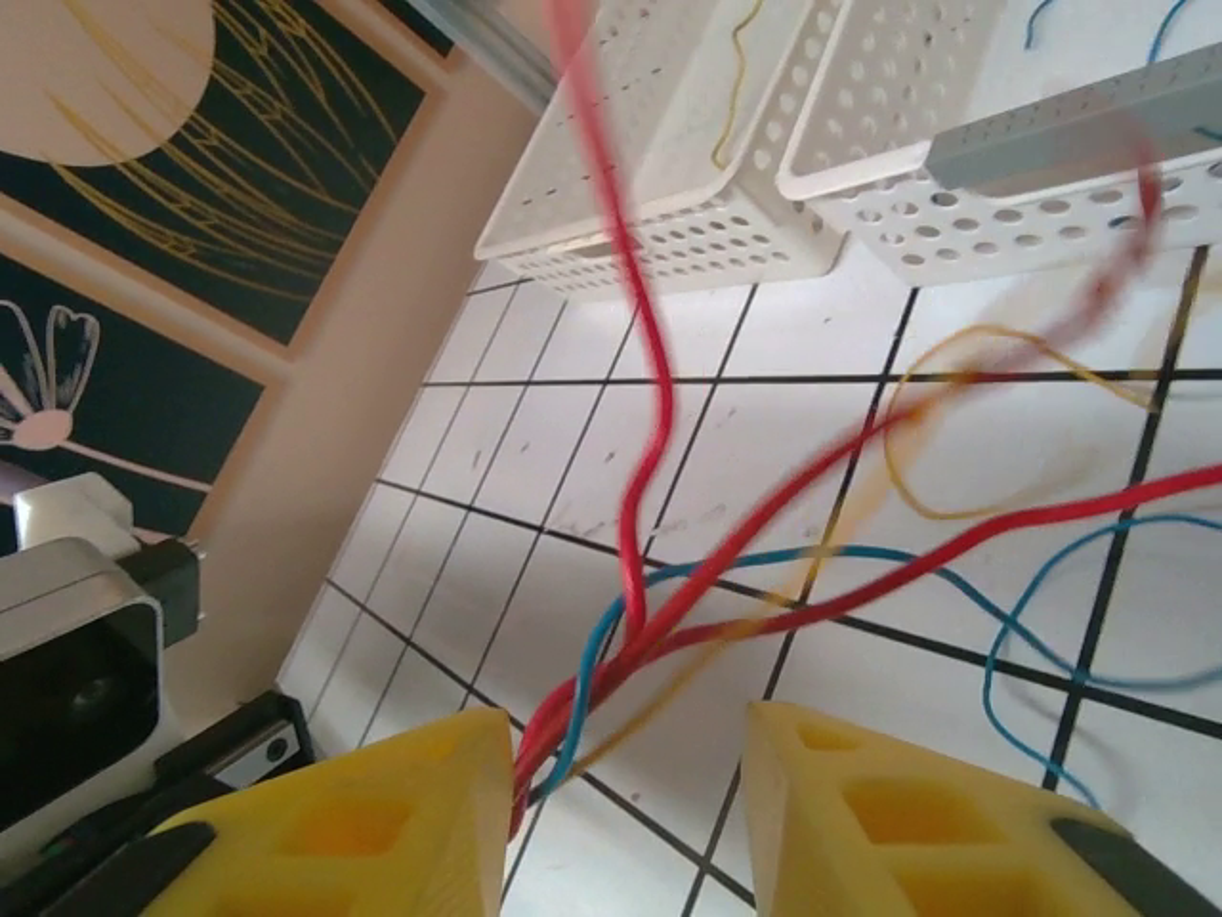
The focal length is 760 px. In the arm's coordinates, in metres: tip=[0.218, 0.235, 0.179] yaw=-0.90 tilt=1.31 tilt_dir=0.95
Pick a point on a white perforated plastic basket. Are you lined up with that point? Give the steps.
White perforated plastic basket: pixel (715, 228)
Where the gripper would land if lowered vertically: below the image
Error right in the image ~ -0.037 m
Error up in the image ~ 0.280 m
Image right, in the arm's axes = (cos(yaw), sin(yaw)) = (cos(-0.90), sin(-0.90)) = (0.622, -0.783)
Image up, in the arm's axes = (-sin(yaw), cos(yaw)) = (0.783, 0.622)
Move = error right * image right + error up * image up = -0.037 * (0.622, -0.783) + 0.280 * (0.783, 0.622) = (0.196, 0.203) m
Target = tip + move = (0.218, 0.235) + (0.196, 0.203) = (0.414, 0.438) m
Length of the move = sqrt(0.196**2 + 0.203**2) = 0.282 m
Lined up (within 0.02 m)? 0.282 >= 0.02, so no
